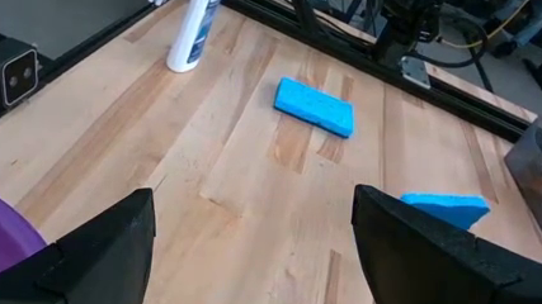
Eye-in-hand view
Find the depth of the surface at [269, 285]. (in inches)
Around 13.1 inches

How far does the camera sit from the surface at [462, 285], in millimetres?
Around 70 millimetres

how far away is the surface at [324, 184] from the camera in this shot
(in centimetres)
Around 45.6 centimetres

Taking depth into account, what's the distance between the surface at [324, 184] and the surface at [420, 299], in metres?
Around 0.376 metres

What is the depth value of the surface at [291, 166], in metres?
Around 0.454 metres

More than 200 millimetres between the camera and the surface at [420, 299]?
Nope

